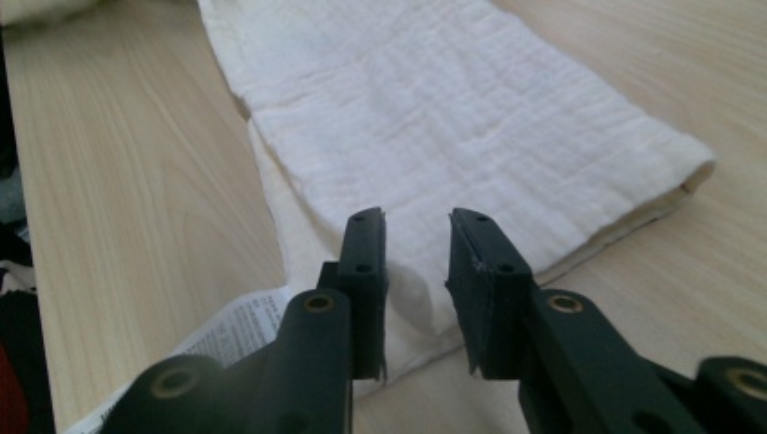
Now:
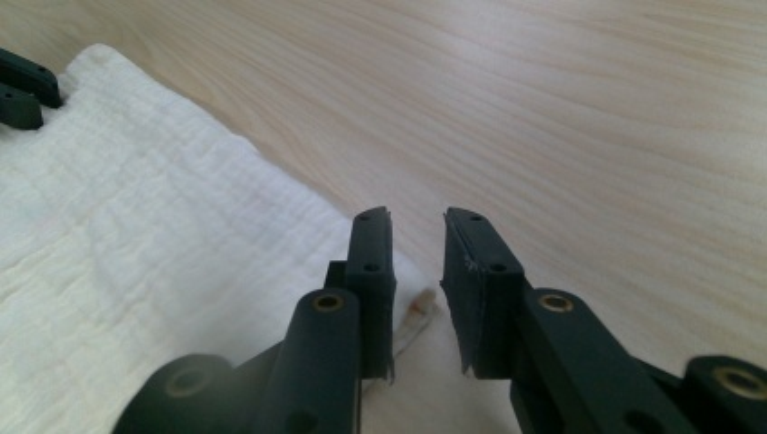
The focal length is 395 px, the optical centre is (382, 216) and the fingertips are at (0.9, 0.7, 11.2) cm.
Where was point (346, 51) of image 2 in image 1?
out of view
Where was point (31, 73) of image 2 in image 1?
out of view
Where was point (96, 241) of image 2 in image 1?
[375, 74]
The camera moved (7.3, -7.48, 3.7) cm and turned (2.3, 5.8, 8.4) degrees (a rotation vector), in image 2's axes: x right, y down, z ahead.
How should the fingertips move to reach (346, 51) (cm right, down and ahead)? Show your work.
Same point in image 1: out of view, so can't triangulate
Estimated depth: about 21.9 cm
Right of the camera = (x - centre x) * depth / focal length = (346 - 382) * 21.9 / 395 = -2.0 cm
Down from the camera = (y - centre y) * depth / focal length = (51 - 216) * 21.9 / 395 = -9.1 cm
From the fingertips = (right, down, depth) - fingertips = (-2.0, -9.1, 21.9) - (0.9, 0.7, 11.2) = (-2.9, -9.8, 10.7) cm
Between the fingers? no
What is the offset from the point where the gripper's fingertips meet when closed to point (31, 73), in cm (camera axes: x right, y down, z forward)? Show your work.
Same point in image 1: out of view, so can't triangulate
Estimated depth: about 22.1 cm
Right of the camera: about -19.8 cm
Down from the camera: about -8.1 cm
From the fingertips = (right, down, depth) - fingertips = (-19.8, -8.1, 22.1) - (0.9, 0.7, 11.2) = (-20.7, -8.8, 10.9) cm
Between the fingers? no
